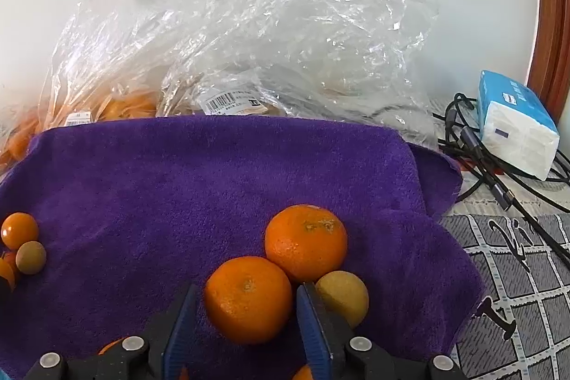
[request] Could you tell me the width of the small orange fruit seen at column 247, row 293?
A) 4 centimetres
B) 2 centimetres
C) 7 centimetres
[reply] A
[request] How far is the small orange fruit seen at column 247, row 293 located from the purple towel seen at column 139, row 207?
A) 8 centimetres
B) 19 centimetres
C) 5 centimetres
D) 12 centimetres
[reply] D
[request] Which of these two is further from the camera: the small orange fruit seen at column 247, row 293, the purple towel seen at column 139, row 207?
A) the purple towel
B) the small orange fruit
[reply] A
